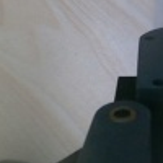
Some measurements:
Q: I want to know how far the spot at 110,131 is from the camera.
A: Approx. 6.6 cm.
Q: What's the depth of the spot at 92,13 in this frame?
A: Approx. 20.4 cm.
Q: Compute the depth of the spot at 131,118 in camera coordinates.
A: Approx. 6.9 cm.
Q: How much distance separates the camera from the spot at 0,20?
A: Approx. 22.5 cm.
